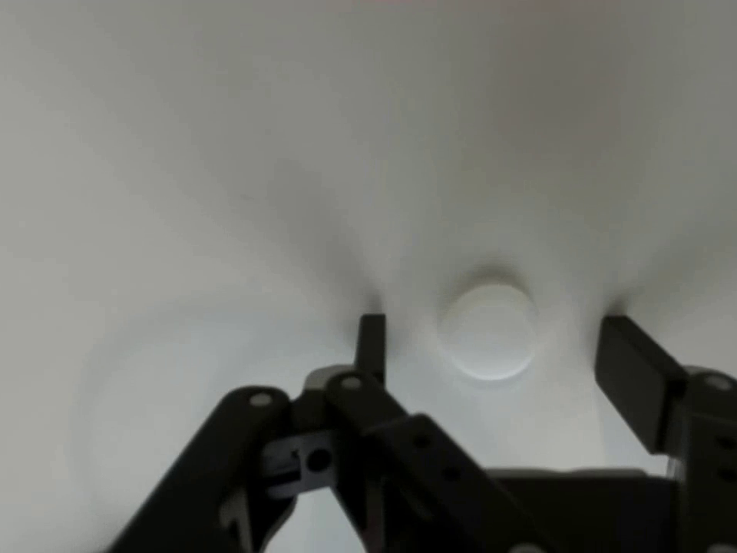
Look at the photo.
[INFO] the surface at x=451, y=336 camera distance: 163 millimetres
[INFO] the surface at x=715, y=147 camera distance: 140 millimetres
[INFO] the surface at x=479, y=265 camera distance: 156 millimetres
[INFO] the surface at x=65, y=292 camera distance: 173 millimetres
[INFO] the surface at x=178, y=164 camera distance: 157 millimetres
